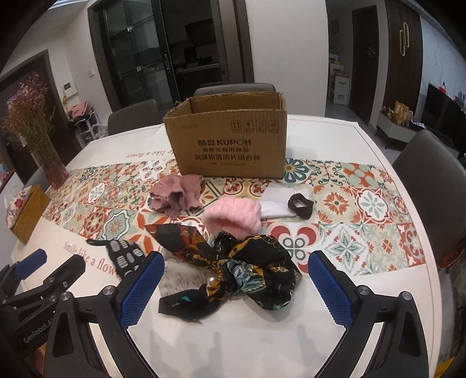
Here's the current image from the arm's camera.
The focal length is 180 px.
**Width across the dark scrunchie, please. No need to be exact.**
About 5 cm.

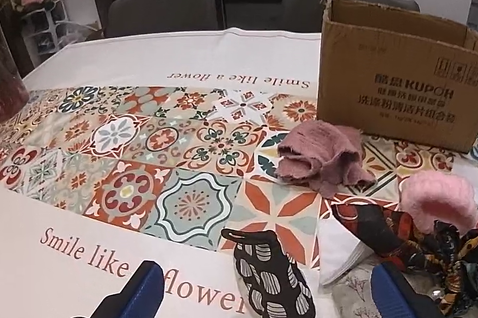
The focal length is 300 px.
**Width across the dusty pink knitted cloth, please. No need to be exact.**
About 10 cm.

